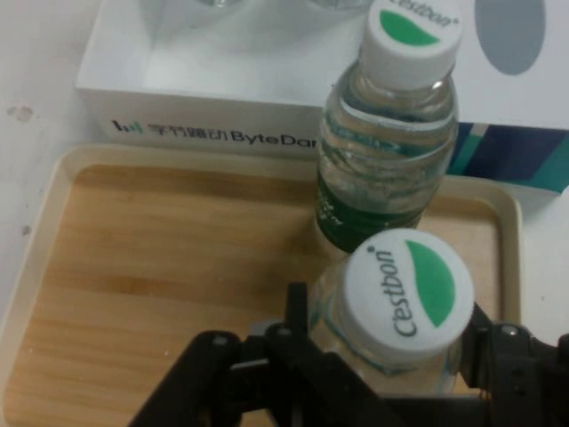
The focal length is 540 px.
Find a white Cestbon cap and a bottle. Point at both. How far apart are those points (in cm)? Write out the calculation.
White Cestbon cap: at (412, 36), depth ≈ 17.3 cm
Bottle: at (389, 128), depth ≈ 20.8 cm
Offset in the image plane ≈ 2.4 cm
Depth offset = 20.8 - 17.3 = 3.5 cm
Total distance = √(offset in the image plane² + depth offset²) = √(2.4² + 3.5²) = 4.2 cm
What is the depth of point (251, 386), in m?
0.131
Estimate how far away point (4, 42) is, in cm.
43.4
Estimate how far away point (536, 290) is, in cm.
32.7
